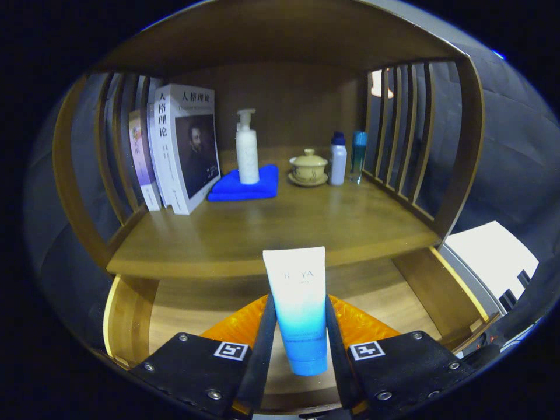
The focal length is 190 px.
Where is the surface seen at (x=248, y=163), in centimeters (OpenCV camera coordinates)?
(-6.5, -11.0, 37.6)

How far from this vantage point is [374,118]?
1.302ft

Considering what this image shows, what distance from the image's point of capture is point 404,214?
0.952ft

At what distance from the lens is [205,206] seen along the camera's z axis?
341 mm

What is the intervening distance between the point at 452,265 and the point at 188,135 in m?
0.704

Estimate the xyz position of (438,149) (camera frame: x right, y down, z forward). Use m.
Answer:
(0.880, -0.414, 0.750)

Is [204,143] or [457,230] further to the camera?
[457,230]

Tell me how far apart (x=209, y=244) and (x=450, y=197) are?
0.358m

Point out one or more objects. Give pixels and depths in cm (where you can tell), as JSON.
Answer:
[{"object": "saucer", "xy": [316, 183], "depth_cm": 39.0}, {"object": "white tube", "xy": [298, 303], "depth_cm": 11.7}, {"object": "wooden countertop", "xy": [282, 227], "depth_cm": 27.3}, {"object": "clear teal-capped bottle", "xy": [358, 156]}, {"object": "white pump bottle", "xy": [247, 149], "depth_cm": 35.9}, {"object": "open drawer", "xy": [183, 303], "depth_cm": 27.3}]

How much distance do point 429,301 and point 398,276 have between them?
94 millimetres

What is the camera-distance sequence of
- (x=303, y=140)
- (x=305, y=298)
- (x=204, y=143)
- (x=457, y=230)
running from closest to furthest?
(x=305, y=298), (x=204, y=143), (x=303, y=140), (x=457, y=230)

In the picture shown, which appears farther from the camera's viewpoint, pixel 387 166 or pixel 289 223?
pixel 387 166

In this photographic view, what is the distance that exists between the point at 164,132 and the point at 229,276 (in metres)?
0.259

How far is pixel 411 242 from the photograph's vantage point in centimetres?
22.2

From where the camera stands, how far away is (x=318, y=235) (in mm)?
253

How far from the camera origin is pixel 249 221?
29.0 cm

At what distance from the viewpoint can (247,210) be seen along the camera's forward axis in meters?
0.321

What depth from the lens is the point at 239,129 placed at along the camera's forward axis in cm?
34.7
